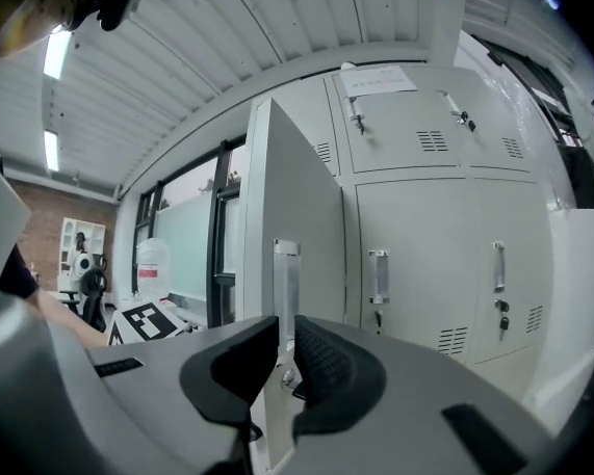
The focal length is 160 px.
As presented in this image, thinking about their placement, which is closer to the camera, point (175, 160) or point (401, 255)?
point (401, 255)

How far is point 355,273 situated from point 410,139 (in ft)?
1.141

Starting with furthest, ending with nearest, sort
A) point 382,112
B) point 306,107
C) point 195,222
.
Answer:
point 195,222
point 306,107
point 382,112

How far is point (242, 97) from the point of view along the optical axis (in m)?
1.189

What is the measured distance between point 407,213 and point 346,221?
129mm

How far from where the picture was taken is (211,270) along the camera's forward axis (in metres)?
1.372

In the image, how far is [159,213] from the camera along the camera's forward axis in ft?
6.993

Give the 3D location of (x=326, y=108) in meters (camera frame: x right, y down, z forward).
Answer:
(0.092, -0.386, 0.395)

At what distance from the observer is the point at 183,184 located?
1978mm

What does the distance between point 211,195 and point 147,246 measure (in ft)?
2.981

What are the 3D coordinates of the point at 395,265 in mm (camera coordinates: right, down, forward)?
(199, 56, 289)

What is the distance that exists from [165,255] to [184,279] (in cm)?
75.6

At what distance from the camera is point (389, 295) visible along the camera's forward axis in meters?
0.284

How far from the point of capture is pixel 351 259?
0.322 m

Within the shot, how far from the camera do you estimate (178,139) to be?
1.514m

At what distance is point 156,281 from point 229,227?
80.9 centimetres

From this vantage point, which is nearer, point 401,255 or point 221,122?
point 401,255

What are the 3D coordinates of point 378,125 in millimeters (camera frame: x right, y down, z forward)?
(213, -289, 336)

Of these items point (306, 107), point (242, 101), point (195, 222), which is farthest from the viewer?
point (195, 222)

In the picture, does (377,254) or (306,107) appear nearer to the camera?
(377,254)

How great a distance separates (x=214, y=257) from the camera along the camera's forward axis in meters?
1.413

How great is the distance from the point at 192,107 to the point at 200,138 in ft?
1.322

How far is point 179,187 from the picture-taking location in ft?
6.612
